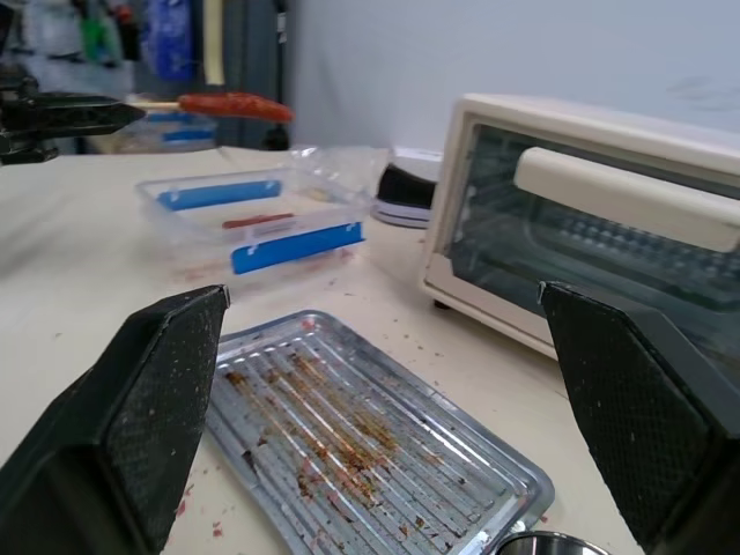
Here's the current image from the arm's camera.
From the camera, how far is the ribbed silver metal tray at pixel (487,470)?
(A) 6.6 inches
(B) 10.6 inches
B
Depth reading at the spot at (54,105)?
(A) 2.9 inches
(B) 1.4 inches
(C) 12.5 inches
(D) 6.0 inches
C
Of the spot at (613,482) and the spot at (609,199), which sits deeper in the scene?
(A) the spot at (613,482)
(B) the spot at (609,199)
B
Tell me the distance between the spot at (508,322) and the ribbed silver metal tray at pixel (487,470).
(A) 8.7 inches
(B) 5.8 inches
(C) 3.9 inches
(D) 12.9 inches
B
What's the depth of the spot at (347,468) in this frame?
(A) 19.5 inches
(B) 10.2 inches
(C) 37.3 inches
B
What distance separates the spot at (179,426) from the camera?
(A) 2.9 inches
(B) 1.8 inches
A
